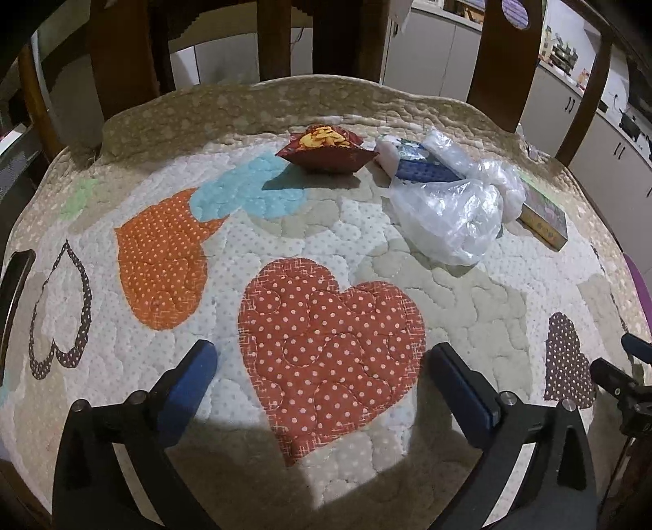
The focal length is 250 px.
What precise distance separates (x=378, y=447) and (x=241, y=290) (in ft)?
0.326

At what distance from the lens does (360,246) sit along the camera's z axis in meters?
0.142

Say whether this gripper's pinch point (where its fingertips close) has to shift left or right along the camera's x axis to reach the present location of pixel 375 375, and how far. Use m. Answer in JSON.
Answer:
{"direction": "right", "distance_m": 0.022}

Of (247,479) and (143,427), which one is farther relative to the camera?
(247,479)

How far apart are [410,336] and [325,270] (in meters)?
0.055

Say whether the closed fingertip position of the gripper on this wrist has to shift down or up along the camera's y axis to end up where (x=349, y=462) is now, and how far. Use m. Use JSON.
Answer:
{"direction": "down", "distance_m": 0.043}

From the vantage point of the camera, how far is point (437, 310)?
0.398 feet

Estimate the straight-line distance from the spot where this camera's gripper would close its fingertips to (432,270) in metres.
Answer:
0.072

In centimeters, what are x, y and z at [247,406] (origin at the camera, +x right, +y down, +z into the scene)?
(-3.3, 5.7, 9.3)

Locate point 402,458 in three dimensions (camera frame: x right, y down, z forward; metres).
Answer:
(0.033, 0.079, 0.081)

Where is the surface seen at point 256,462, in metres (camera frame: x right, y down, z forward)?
(-0.028, 0.079, 0.079)

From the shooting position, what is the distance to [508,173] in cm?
14.1

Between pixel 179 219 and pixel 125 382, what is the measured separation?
0.376 feet

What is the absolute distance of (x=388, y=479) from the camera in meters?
0.076

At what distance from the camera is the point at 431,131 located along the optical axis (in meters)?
0.148

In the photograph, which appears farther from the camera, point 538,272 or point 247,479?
point 538,272

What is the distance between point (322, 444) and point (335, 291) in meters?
0.073

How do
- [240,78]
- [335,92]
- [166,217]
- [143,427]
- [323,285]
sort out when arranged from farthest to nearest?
[240,78], [335,92], [166,217], [323,285], [143,427]

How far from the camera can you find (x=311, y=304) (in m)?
0.121

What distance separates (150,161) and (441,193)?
28.9 cm

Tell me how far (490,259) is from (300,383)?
143 millimetres

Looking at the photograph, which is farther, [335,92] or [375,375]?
[335,92]

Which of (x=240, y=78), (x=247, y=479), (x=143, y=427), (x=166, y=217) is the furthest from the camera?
(x=240, y=78)

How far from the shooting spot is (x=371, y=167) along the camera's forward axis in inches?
7.40

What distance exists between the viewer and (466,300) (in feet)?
0.414

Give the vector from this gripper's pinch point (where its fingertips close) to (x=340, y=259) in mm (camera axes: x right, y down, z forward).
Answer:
(9, -41, 5)

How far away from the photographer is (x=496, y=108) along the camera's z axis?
215mm
